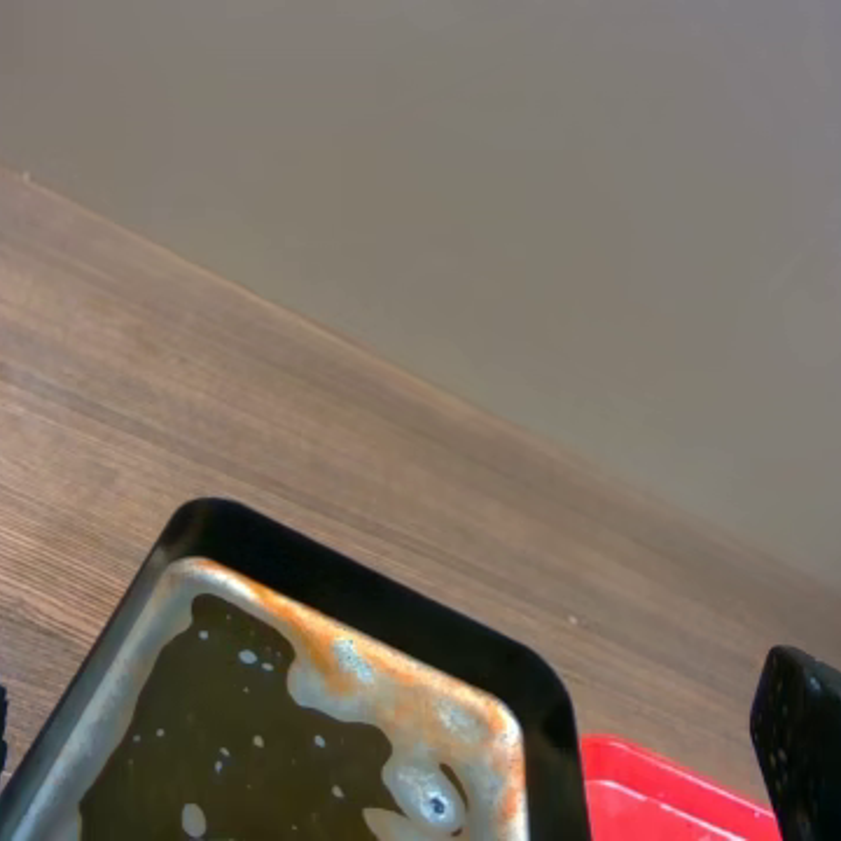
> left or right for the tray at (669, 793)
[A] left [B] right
B
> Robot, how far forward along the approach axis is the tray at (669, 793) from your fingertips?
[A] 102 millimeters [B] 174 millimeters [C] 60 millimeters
B
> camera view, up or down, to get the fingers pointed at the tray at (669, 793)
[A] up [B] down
B
